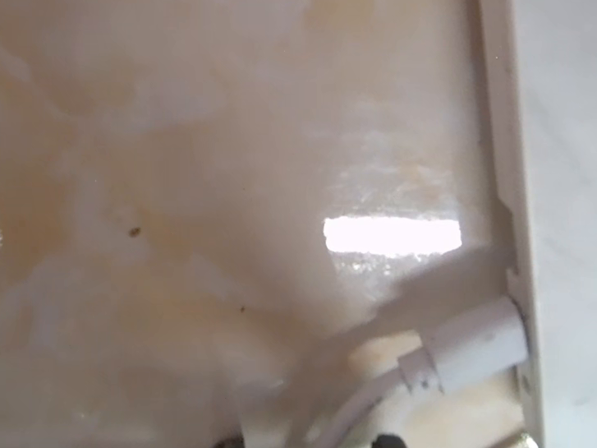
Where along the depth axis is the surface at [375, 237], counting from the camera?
0.081 meters
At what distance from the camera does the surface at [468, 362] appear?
0.086 meters
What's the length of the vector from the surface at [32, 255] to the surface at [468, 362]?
0.063 meters
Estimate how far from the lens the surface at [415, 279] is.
0.086 meters
